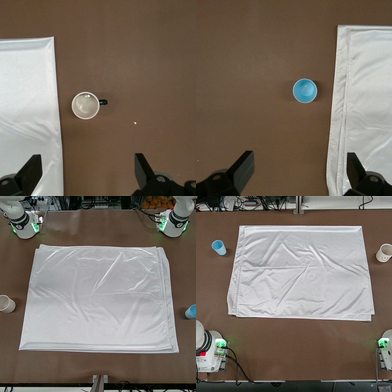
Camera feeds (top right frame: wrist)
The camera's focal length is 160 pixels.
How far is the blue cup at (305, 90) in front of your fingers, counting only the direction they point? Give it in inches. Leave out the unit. 16.4
